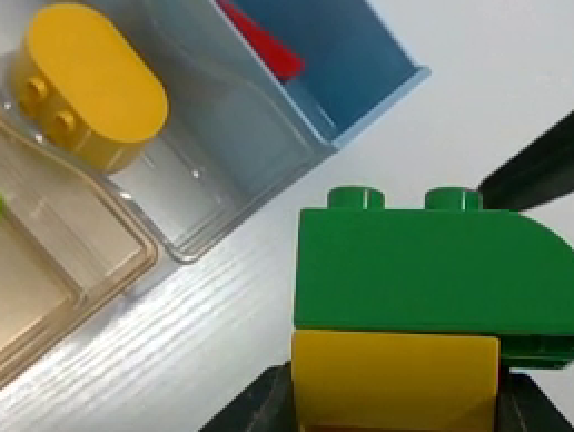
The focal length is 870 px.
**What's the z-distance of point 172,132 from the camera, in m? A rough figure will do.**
0.41

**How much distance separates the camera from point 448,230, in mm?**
135

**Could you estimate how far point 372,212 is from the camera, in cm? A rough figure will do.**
14

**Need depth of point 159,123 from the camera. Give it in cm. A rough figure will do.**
38

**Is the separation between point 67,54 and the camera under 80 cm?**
yes

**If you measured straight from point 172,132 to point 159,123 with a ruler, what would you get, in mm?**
36

